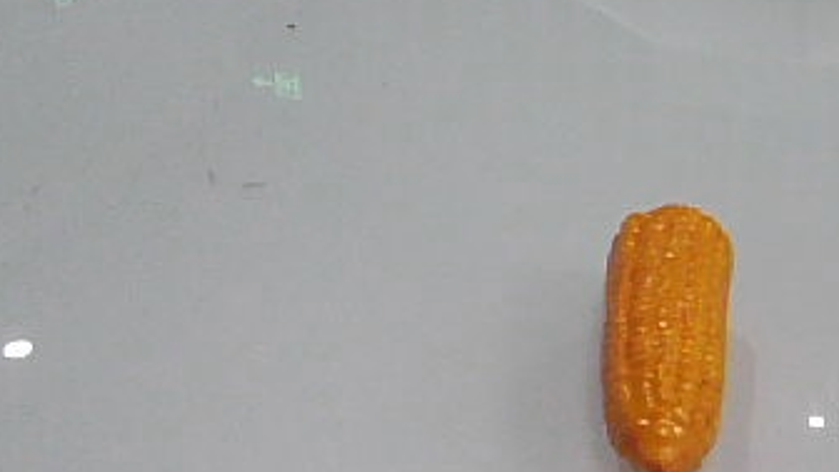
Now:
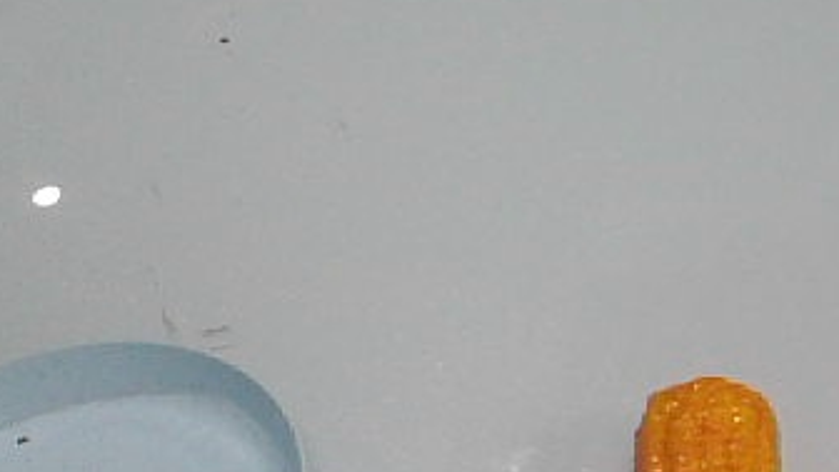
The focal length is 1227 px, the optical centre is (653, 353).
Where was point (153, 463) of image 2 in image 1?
[186, 254]
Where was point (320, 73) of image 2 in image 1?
[370, 54]
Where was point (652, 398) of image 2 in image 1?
[632, 215]
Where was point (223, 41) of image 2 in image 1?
[289, 27]
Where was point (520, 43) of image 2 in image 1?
[544, 57]
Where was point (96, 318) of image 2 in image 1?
[149, 168]
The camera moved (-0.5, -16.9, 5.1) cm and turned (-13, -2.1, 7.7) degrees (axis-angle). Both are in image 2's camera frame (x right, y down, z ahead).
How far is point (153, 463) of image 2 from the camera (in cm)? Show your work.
Match in image 1: (186, 254)
Lens distortion: small
Corrected for the turn = (186, 254) rotated by (13, 2.1, -7.7) degrees = (191, 31)
Parallax in y = 31 - 463 = -432 px
Pixels from centre = 31 - 353 = -322 px
Depth = (focal length × move down - pixels from centre × move ahead) / parallax = (1227 × (-16.9) - (-322) × 5.1) / (-432) = (-20736.3 - (-1642.2)) / (-432) = -19094.1 / (-432) = 44.2 cm
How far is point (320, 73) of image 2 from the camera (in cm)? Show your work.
Match in image 1: (370, 54)
Lens distortion: small
Corrected for the turn = (370, 54) rotated by (13, 2.1, -7.7) degrees = (336, -216)
Parallax in y = -216 - 73 = -289 px
Pixels from centre = -216 - 353 = -569 px
Depth = (focal length × move down - pixels from centre × move ahead) / parallax = (1227 × (-16.9) - (-569) × 5.1) / (-289) = (-20736.3 - (-2901.9)) / (-289) = -17834.4 / (-289) = 61.7 cm
